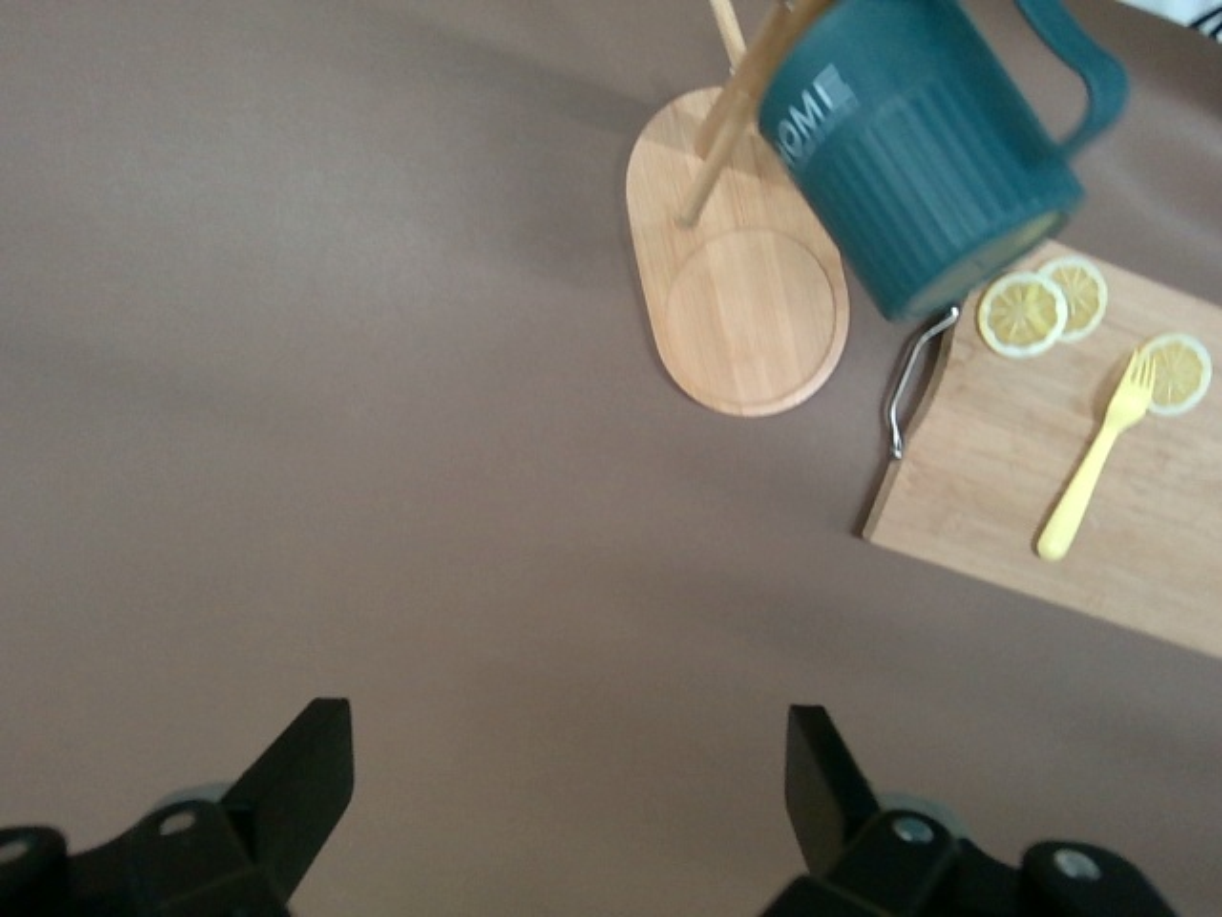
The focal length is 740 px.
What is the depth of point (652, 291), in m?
0.504
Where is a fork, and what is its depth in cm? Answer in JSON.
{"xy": [1127, 409], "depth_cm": 51.8}
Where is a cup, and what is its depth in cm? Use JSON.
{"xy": [905, 134], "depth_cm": 24.1}
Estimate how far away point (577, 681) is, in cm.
55.2
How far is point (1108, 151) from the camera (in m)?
0.503
